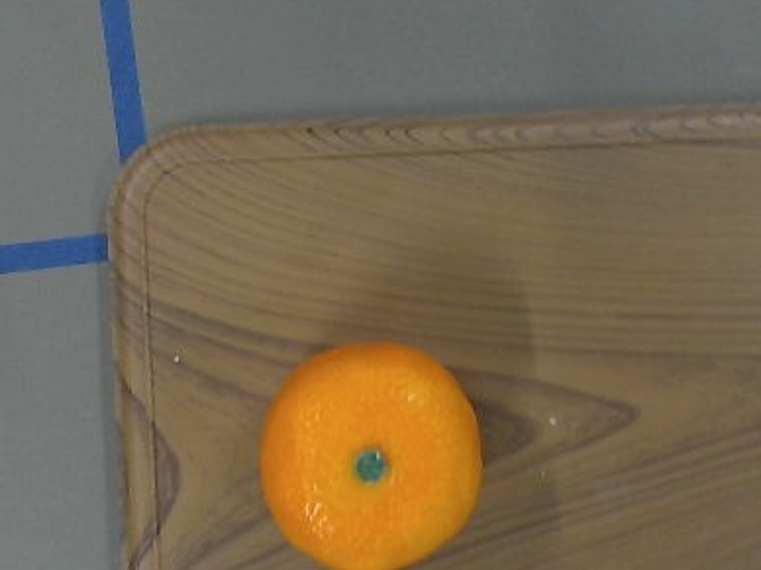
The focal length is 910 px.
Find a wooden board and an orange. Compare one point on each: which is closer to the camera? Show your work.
Wooden board: pixel (685, 308), depth: about 32.7 cm
Orange: pixel (371, 451), depth: about 26.6 cm
Depths: 26.6 < 32.7
Answer: orange
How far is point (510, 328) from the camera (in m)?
0.324
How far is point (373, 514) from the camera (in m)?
0.265
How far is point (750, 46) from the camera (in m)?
0.338
